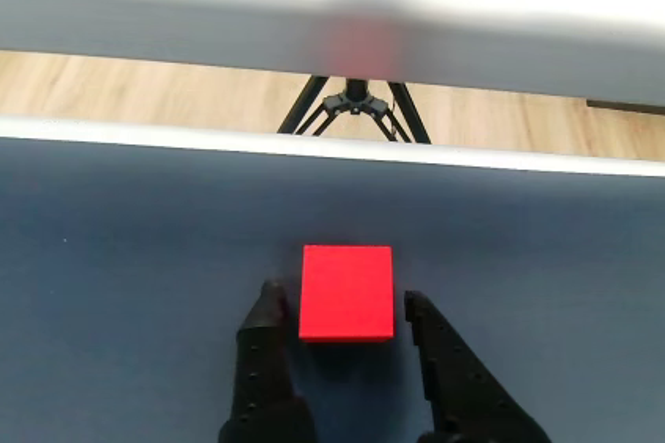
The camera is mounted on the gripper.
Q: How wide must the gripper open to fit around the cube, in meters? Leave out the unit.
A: 0.032
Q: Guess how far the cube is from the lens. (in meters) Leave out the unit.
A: 0.134
